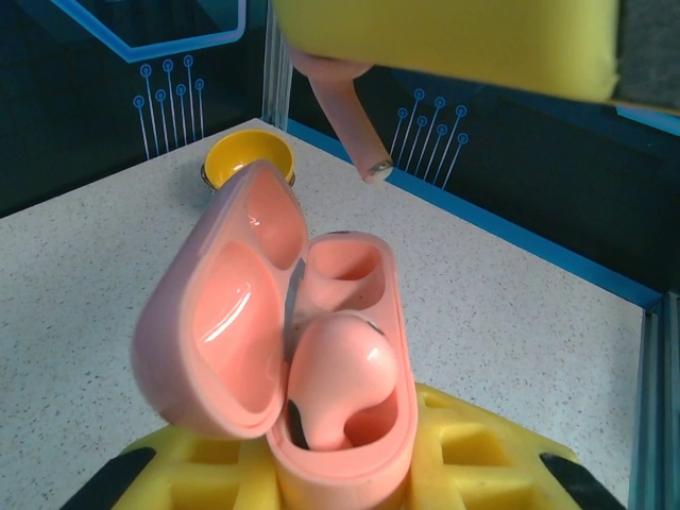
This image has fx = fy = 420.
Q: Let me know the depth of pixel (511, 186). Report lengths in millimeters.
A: About 651 millimeters from the camera.
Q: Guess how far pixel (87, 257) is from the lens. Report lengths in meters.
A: Close to 0.464 meters.
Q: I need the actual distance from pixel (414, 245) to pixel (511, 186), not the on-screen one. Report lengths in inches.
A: Estimated: 8.1 inches.
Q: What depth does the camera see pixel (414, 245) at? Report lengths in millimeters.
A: Estimated at 577 millimeters.
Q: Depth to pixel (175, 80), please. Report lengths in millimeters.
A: About 609 millimeters.
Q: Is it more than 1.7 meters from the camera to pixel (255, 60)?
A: Nope
